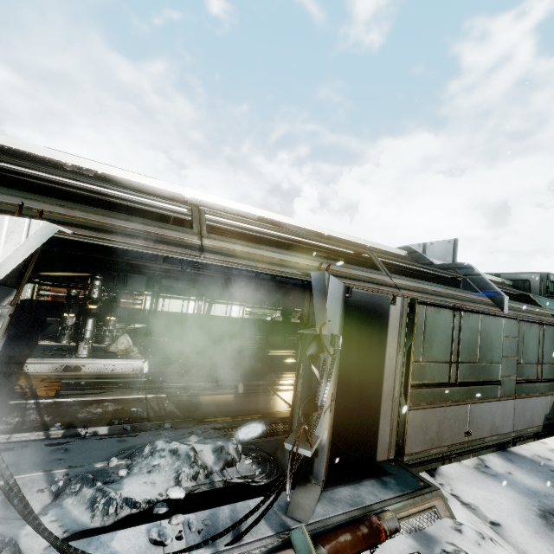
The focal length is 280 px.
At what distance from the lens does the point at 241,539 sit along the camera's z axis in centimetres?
272

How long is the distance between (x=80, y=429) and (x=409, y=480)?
18.2 feet

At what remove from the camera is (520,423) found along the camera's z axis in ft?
20.7

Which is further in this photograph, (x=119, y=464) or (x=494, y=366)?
(x=494, y=366)

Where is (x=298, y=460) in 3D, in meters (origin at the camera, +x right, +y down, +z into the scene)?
(0.23, 1.96, 2.96)

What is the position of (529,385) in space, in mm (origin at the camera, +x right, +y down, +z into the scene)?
(5946, 2560, 6527)

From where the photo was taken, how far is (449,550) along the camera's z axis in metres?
3.08

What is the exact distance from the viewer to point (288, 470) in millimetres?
2770

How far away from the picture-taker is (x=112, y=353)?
28.9 ft

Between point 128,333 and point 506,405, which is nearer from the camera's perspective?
point 506,405

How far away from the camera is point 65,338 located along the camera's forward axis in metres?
8.01

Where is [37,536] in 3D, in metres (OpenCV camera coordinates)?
(-2.11, 2.29, 2.44)

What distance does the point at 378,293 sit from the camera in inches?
177

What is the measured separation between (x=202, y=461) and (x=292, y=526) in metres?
1.37

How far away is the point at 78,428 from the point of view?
16.5ft

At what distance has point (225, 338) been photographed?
1179cm

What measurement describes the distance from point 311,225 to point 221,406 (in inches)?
206

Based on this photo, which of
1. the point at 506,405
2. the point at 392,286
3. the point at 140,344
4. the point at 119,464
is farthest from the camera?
the point at 140,344

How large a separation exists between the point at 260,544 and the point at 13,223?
137 inches

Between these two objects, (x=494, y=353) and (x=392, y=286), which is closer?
(x=392, y=286)

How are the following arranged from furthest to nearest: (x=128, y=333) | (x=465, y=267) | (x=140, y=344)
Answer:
(x=140, y=344)
(x=128, y=333)
(x=465, y=267)

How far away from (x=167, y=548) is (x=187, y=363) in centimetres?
699

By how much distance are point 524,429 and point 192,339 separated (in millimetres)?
10152
